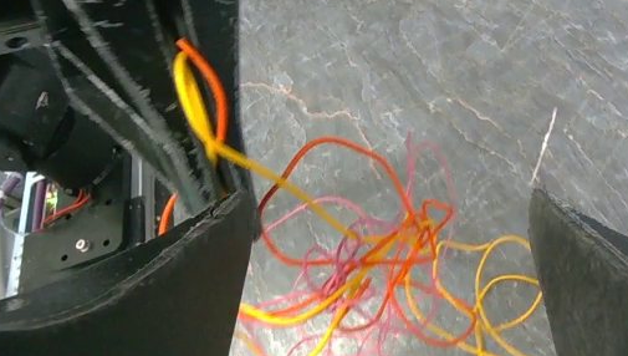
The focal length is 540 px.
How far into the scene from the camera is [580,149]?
379 mm

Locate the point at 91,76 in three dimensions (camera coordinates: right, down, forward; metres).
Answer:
(-0.065, -0.030, 0.167)

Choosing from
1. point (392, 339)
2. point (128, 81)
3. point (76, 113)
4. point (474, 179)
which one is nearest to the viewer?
point (128, 81)

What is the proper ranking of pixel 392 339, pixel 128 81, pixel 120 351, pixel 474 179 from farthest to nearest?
pixel 474 179 → pixel 392 339 → pixel 128 81 → pixel 120 351

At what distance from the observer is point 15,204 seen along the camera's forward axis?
0.565 metres

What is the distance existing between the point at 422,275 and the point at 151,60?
28.9cm

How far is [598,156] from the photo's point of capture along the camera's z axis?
37.2cm

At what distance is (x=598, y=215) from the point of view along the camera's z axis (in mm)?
355

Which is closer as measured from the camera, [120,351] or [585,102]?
[120,351]

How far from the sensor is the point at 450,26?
0.475 m

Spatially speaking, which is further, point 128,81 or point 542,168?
point 542,168

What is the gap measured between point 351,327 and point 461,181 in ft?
0.445

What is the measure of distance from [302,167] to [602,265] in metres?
0.381

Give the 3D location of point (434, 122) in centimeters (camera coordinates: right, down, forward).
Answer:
(10.1, -4.6, 43.7)

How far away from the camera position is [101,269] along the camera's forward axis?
0.101 m

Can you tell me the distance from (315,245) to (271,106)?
15.0 centimetres

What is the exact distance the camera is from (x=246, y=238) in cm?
14.3

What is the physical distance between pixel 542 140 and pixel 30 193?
18.96 inches

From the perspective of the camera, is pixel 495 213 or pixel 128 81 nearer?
pixel 128 81

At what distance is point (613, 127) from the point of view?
37.6 centimetres

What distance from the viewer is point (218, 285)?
123 mm

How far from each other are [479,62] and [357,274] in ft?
0.680

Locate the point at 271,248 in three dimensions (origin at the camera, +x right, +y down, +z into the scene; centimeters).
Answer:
(-3.1, 5.5, 44.2)
